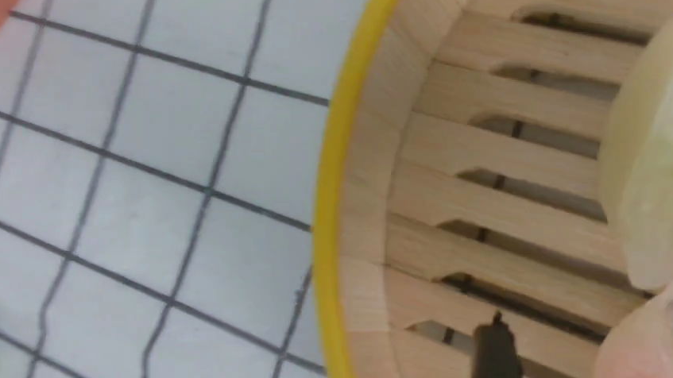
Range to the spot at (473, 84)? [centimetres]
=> roughly 19.1 cm
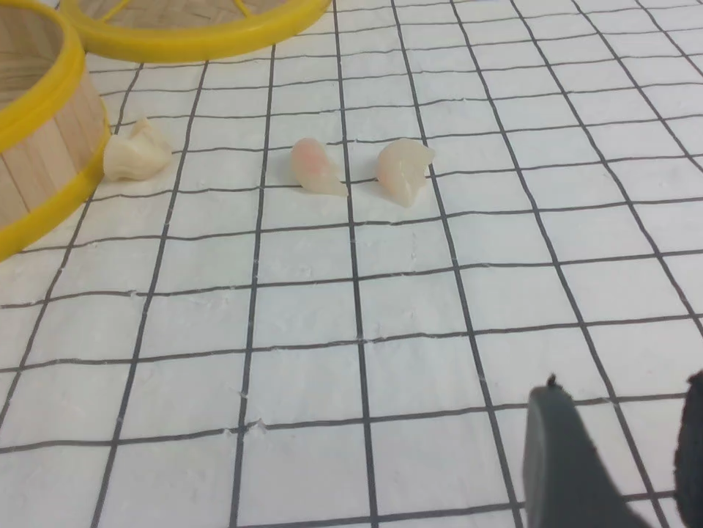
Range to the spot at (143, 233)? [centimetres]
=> roughly 35.3 cm
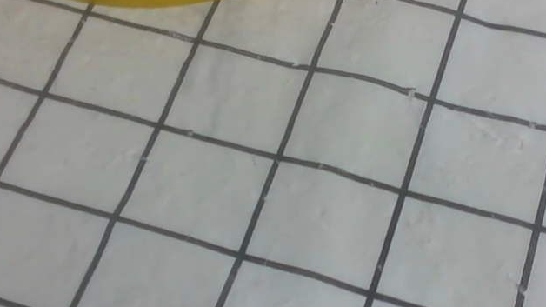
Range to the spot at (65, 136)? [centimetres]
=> roughly 31.3 cm
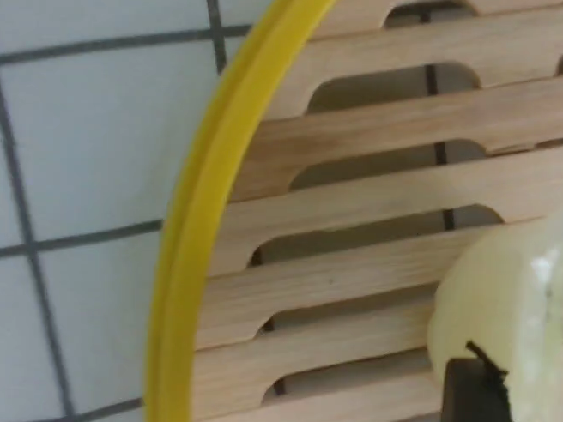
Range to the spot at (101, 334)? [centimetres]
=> roughly 19.6 cm
